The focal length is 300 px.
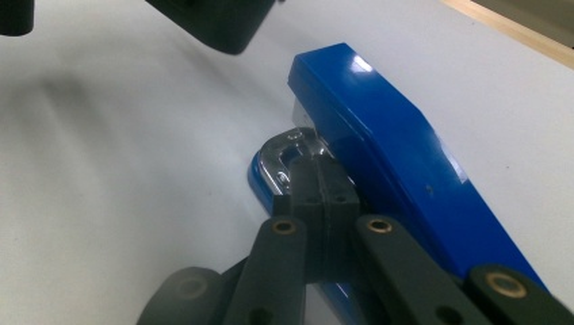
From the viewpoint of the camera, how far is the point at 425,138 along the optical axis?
0.087 m

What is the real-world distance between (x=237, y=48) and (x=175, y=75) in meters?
0.108

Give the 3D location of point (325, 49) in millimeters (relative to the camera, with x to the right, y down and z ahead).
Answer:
(14, -39, 103)

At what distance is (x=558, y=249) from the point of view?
0.128 m

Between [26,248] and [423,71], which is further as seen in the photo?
[423,71]

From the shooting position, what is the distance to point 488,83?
0.204 meters

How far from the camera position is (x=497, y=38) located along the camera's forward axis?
0.809ft

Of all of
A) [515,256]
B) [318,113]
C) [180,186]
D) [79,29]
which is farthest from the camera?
[79,29]

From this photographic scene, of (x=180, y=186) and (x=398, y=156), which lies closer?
(x=398, y=156)

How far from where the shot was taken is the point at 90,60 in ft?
0.600

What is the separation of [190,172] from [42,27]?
0.170 metres

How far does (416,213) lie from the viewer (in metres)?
0.077

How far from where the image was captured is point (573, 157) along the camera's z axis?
0.539 ft

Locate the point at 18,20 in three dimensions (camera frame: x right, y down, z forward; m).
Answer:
(-0.131, -0.069, 0.143)

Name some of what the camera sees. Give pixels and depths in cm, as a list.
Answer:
- blue stapler [398, 156]: 8.3 cm

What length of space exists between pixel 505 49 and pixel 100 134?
0.295 meters

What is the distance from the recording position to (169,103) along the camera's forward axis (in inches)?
6.46

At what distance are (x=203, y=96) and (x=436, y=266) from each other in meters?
0.150
